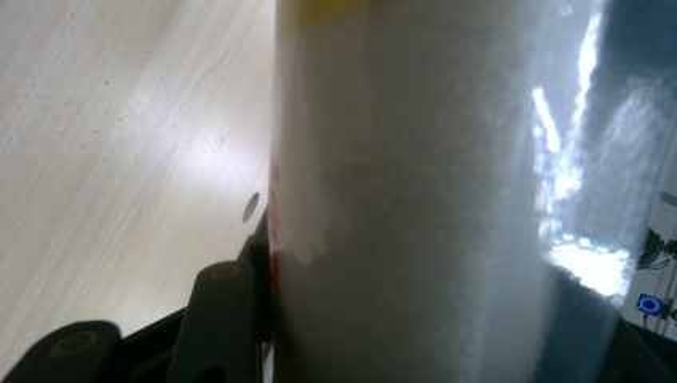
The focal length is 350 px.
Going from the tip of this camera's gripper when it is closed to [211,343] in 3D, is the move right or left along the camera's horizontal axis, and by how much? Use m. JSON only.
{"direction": "left", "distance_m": 0.029}

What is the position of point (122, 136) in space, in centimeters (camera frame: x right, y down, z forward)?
(-12.4, -3.3, 19.9)

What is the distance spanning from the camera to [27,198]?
158 mm

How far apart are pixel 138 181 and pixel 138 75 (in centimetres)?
7.3

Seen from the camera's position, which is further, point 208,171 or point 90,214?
point 208,171

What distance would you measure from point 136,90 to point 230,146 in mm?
160

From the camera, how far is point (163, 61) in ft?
0.676

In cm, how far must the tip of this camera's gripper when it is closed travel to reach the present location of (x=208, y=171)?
25.5

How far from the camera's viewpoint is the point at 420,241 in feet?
0.188

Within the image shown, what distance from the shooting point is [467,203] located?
0.055m

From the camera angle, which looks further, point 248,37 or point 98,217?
point 248,37

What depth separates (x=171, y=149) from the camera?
0.253 metres

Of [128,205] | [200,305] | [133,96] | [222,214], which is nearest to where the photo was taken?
[200,305]

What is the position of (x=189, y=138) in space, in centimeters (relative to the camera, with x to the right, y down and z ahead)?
(-11.6, -4.3, 27.0)

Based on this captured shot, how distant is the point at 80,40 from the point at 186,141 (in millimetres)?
120

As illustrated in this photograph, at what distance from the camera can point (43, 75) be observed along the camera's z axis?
0.464 feet

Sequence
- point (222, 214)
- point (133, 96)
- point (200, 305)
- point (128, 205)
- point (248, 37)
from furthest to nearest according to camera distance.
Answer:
1. point (222, 214)
2. point (248, 37)
3. point (128, 205)
4. point (133, 96)
5. point (200, 305)

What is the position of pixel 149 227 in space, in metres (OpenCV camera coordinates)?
(-0.146, 0.027, 0.269)

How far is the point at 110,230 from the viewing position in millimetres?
225

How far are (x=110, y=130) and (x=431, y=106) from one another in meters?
0.195

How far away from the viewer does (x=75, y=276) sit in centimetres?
21.0

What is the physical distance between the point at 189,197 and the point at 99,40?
172mm

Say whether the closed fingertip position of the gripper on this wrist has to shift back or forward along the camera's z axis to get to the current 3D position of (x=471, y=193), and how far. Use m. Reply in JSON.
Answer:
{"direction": "back", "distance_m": 0.057}

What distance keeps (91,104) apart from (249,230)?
414mm

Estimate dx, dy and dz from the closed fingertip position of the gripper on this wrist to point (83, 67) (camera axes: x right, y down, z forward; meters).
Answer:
(-0.125, -0.065, 0.045)

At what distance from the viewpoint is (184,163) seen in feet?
0.916

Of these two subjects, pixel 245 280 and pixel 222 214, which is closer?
pixel 245 280
